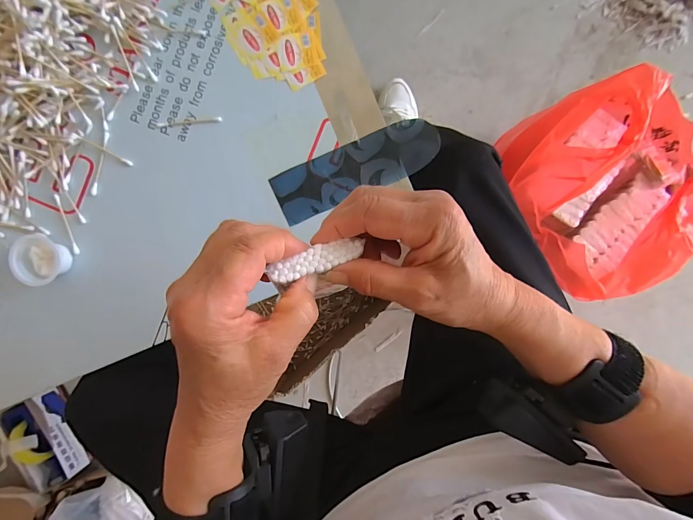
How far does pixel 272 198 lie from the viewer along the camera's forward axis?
1.264 feet

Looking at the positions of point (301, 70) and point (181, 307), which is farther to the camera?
point (301, 70)

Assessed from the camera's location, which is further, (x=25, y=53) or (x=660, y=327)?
(x=660, y=327)

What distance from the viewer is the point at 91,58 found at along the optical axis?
377mm

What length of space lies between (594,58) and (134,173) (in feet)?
3.37

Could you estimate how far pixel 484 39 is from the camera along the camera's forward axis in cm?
81.8

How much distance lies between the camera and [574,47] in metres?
0.82

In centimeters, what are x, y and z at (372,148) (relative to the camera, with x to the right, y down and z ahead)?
(3.0, -12.6, 38.2)

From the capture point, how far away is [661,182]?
0.57 m

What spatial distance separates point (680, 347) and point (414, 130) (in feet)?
2.93

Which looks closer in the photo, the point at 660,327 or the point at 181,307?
the point at 181,307

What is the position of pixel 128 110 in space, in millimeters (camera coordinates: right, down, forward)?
(-246, -169, 381)

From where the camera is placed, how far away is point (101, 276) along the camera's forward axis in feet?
1.32

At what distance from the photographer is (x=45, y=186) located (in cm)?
38.1

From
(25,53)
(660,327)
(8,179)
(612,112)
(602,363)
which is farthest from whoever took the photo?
(660,327)

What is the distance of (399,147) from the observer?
381 mm

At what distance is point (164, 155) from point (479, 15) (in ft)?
2.71

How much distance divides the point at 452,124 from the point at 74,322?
0.84 meters

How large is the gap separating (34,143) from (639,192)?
89.3 cm

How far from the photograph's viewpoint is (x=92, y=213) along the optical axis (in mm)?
387

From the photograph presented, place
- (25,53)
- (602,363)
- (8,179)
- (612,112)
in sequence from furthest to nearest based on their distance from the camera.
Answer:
(612,112) > (8,179) > (25,53) > (602,363)

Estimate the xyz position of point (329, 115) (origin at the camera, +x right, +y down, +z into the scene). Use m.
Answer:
(-0.019, -0.163, 0.381)

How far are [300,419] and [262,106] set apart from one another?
12.89 inches
